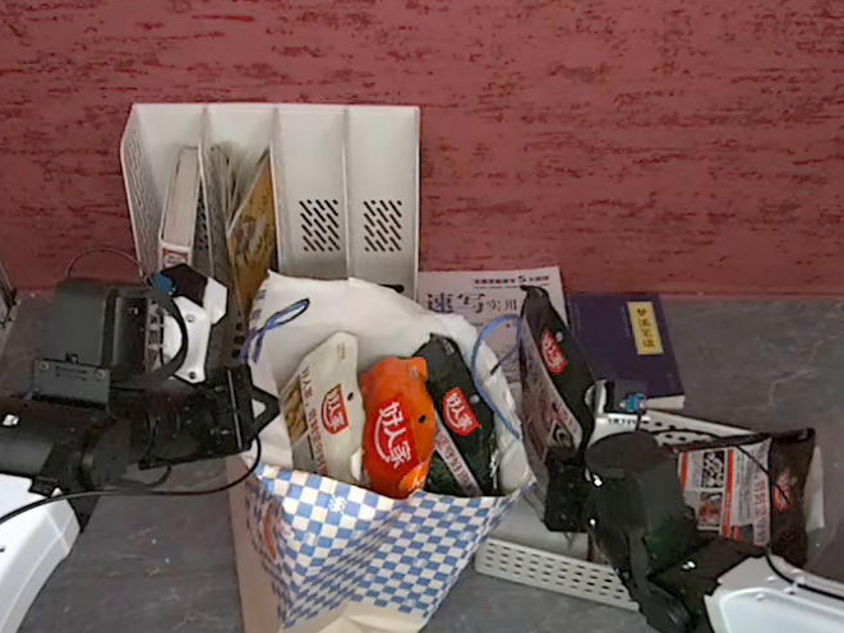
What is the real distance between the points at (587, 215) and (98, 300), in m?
0.760
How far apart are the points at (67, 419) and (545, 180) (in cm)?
75.2
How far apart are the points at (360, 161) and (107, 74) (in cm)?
29.7
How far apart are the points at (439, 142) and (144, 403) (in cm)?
59.0
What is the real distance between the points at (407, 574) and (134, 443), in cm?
29.0
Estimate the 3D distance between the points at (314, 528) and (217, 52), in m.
0.566
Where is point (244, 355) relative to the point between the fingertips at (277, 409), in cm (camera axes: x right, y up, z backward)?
-2.8, 4.5, 0.1
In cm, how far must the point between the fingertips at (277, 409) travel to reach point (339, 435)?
8.0
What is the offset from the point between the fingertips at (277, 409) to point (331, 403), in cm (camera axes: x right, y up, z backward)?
3.9, 0.3, -8.1
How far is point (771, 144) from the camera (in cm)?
109.4
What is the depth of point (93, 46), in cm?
99.7
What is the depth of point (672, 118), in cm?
106.5
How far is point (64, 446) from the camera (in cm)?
52.1
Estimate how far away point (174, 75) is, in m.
1.023
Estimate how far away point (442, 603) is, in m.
0.828
